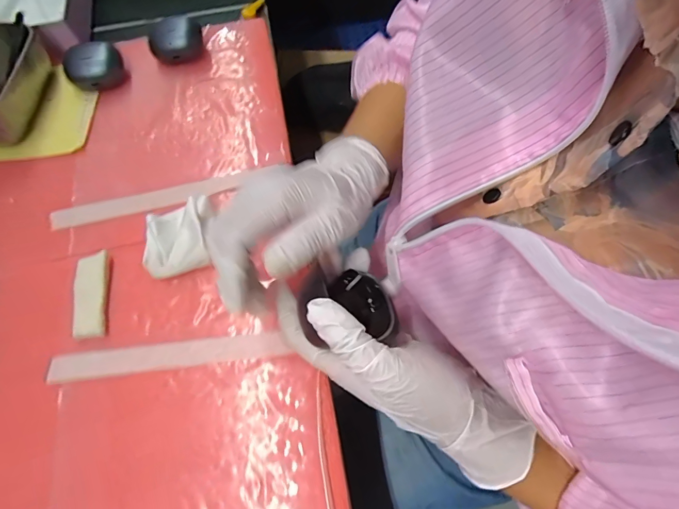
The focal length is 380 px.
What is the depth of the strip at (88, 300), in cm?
30.8
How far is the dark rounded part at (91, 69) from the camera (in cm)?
38.9
